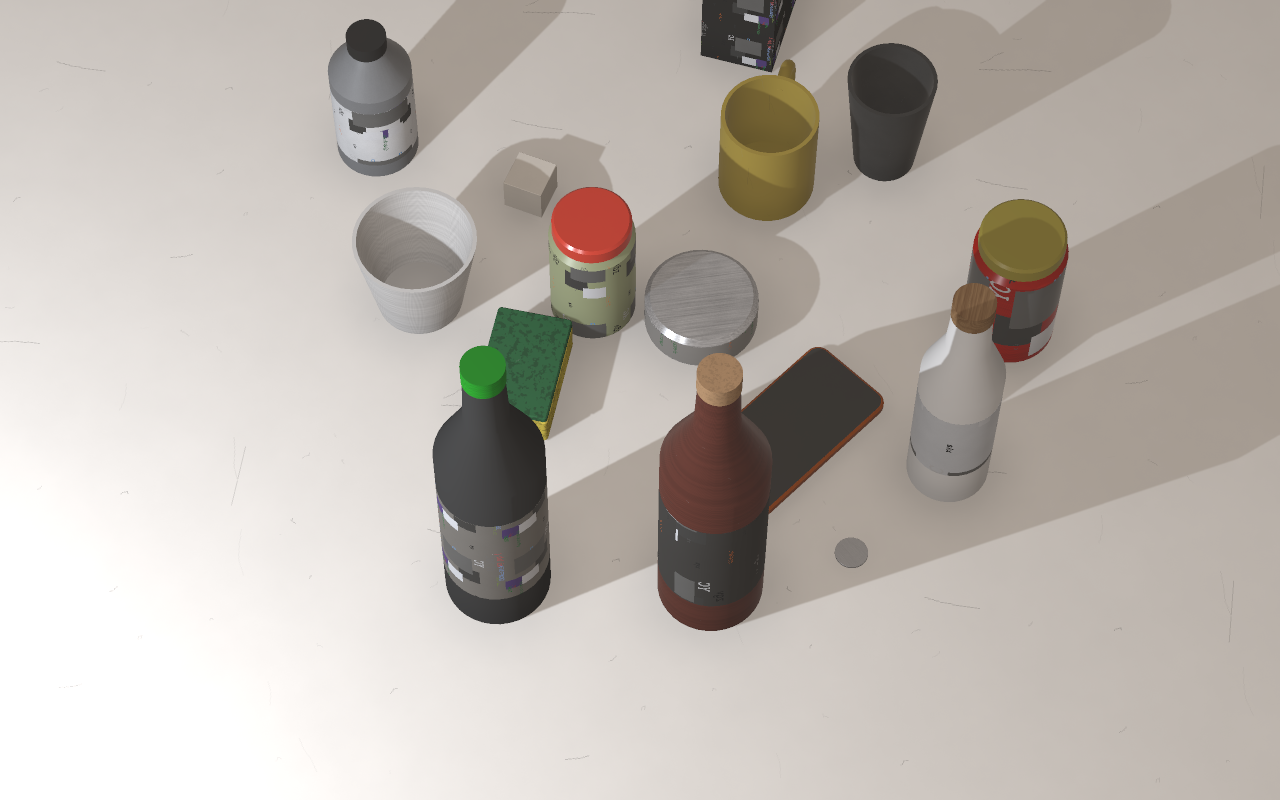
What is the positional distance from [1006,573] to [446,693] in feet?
1.35

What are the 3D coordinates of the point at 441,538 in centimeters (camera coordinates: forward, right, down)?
(237.3, -13.9, 9.7)

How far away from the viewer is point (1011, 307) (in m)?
2.46

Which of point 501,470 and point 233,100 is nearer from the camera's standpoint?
point 501,470

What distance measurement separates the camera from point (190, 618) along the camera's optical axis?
2430 mm

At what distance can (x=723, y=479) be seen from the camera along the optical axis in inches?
88.57

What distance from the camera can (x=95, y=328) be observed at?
254.9 centimetres

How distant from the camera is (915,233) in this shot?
259.3 cm

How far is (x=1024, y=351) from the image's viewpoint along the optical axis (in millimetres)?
2518

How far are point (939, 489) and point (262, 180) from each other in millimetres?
579

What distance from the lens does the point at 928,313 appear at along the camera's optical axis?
2558mm

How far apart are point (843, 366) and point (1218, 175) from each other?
34.3 centimetres

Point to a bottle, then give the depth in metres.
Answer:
(958,401), 2.355 metres

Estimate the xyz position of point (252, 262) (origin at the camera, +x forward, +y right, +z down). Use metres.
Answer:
(2.579, -0.294, -0.104)

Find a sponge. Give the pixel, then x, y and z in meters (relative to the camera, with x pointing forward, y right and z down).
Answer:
[533, 361], at (2.497, -0.078, -0.028)

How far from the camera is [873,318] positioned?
2.56m

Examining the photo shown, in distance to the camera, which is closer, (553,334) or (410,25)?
(553,334)

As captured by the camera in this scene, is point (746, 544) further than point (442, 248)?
No

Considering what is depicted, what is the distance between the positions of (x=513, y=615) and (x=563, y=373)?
20.2 cm
